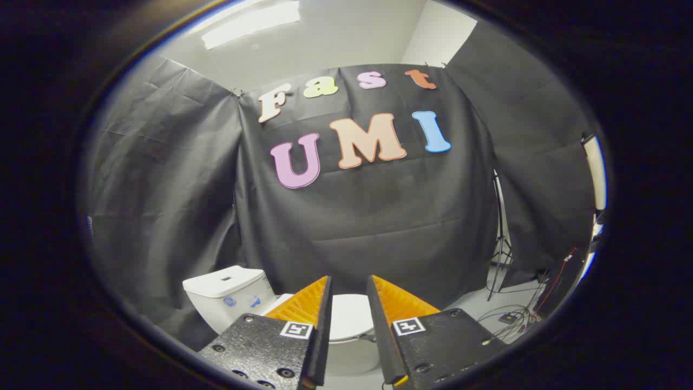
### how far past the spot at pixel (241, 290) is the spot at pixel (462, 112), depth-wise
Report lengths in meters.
The spot at pixel (462, 112) is 0.347 m farther back.

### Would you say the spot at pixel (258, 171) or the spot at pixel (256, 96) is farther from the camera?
It's the spot at pixel (256, 96).

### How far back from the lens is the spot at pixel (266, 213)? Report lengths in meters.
It's about 0.832 m away.

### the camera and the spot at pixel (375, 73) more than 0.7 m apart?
Yes

